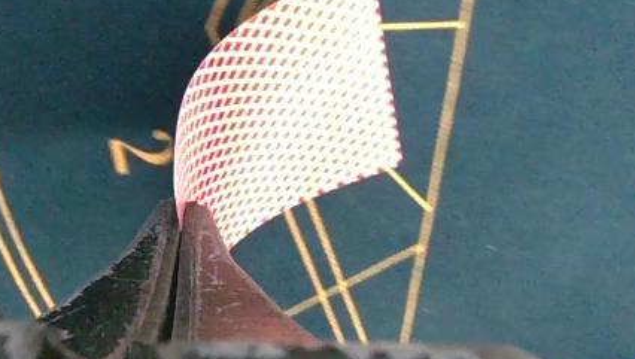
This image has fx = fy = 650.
Please give distance of the red-backed playing card at (288, 100) from pixel (515, 29). Use cm. Digits only.
6.7
Give an estimate of the distance between pixel (60, 152) and pixel (307, 248). Use cm. Digits only.
8.0
Need to know the nearer one: pixel (307, 248) or pixel (182, 148).
pixel (182, 148)
Taking depth into account, what's the distance between pixel (188, 55) and pixel (60, 110)? Use cm. Digits only.
3.5
What's the depth of pixel (188, 55) in this frame? Use cm. Digits only.
15.7
